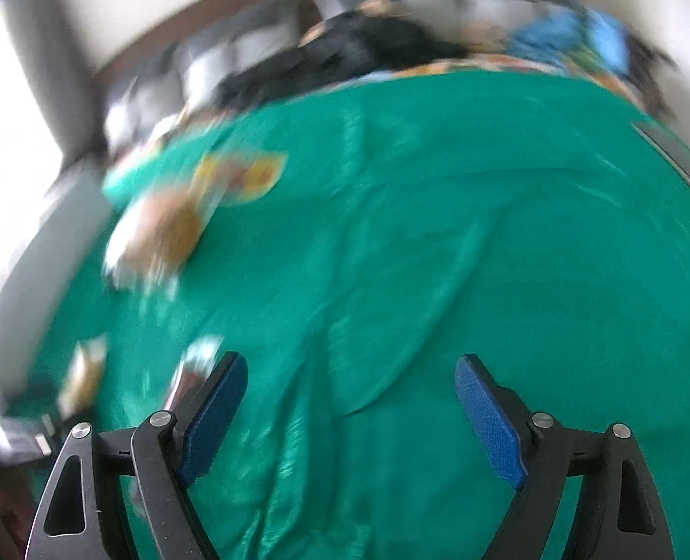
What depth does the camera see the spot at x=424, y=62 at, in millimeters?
The depth is 735 mm.
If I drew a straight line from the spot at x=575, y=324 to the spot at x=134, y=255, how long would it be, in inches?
Estimated: 12.0 in.
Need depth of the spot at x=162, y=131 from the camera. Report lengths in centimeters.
Roughly 85.9 cm from the viewpoint.
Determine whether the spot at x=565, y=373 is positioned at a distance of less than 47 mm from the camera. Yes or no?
No
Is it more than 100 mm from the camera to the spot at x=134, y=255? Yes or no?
Yes
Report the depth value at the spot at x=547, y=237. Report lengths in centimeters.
It's roughly 16.4 cm from the lens.
